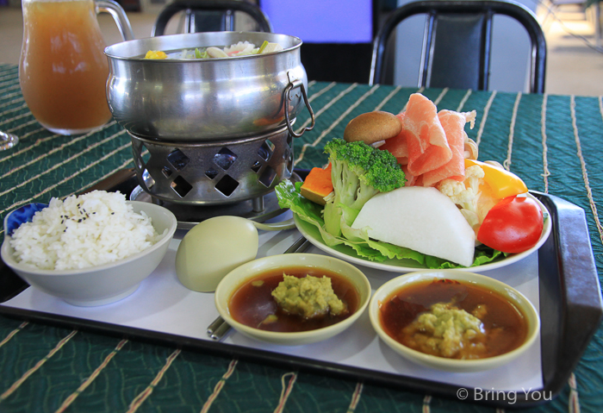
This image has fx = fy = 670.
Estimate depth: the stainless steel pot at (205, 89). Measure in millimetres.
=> The depth is 498 millimetres.
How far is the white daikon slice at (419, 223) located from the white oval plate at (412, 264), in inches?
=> Approximately 1.2 inches.
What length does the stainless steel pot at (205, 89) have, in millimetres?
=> Maybe 152 millimetres.
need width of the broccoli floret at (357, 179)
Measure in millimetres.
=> It's about 57 millimetres across.
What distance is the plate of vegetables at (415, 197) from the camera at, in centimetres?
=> Maybe 50.4 centimetres.
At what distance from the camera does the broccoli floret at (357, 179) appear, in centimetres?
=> The broccoli floret at (357, 179) sits about 52.6 centimetres away.
